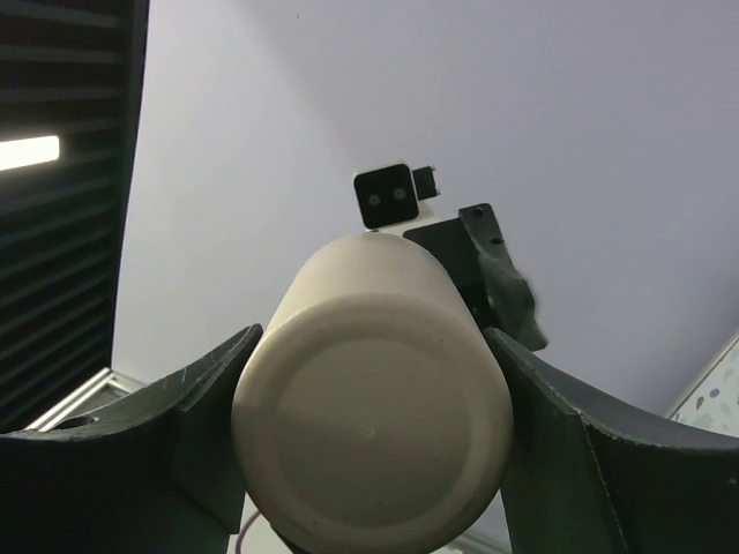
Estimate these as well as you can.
Question: Depth check: which is nearer the camera, pixel (x=396, y=208) or pixel (x=439, y=441)?
Answer: pixel (x=439, y=441)

Question: What is the depth value of pixel (x=54, y=211)? (Unit: cm) Number only.
Answer: 251.7

Question: How far from the camera would you say pixel (x=602, y=356) is? (Unit: cm) Number only.
Answer: 69.2

Question: Camera-to-pixel (x=515, y=210) range? (Unit: cm) Number only.
Answer: 63.2

Question: Pixel (x=521, y=186) — depth? (Unit: cm) Number only.
Answer: 61.7

Question: What depth does the camera see pixel (x=188, y=147) at? (Unit: cm) Number only.
Answer: 70.3

Question: Distance from pixel (x=602, y=356) to pixel (x=515, y=210)? (Unit: cm) Number only.
Answer: 26.8

